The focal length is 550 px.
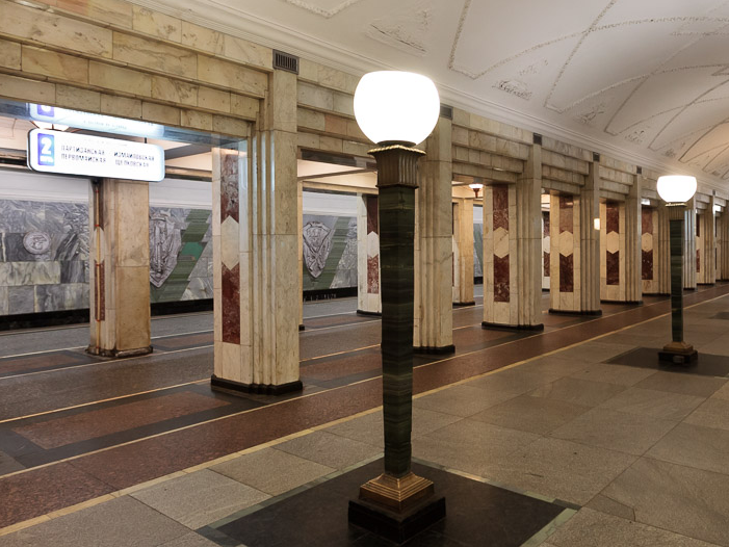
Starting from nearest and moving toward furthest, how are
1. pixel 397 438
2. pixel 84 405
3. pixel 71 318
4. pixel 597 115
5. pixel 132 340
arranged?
pixel 397 438 < pixel 84 405 < pixel 132 340 < pixel 597 115 < pixel 71 318

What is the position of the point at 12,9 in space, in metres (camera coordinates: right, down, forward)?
(-2.84, -2.17, 4.79)

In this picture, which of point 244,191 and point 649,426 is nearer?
point 649,426

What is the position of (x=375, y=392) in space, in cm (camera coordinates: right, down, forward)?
(17, 135, 635)

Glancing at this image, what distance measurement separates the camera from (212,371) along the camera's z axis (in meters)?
7.87

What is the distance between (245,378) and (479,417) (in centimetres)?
289

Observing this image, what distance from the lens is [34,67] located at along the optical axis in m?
5.03

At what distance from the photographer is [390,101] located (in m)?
2.99

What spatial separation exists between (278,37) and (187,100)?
4.33 feet

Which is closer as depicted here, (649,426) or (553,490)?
(553,490)

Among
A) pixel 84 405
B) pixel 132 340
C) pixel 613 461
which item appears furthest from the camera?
pixel 132 340

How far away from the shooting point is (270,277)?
654cm

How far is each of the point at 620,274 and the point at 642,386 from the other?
10.3 metres

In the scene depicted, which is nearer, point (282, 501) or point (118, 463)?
point (282, 501)

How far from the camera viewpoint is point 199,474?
4.17 metres

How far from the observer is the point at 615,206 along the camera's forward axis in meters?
15.3

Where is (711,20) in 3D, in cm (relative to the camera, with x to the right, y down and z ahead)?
(546, -398, 796)

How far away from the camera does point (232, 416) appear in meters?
5.70

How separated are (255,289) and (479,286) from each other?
17.0 metres

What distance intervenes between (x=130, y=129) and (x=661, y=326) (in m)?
10.0

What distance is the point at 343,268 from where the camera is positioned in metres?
19.1

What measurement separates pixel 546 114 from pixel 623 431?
778 centimetres

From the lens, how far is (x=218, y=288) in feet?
23.4
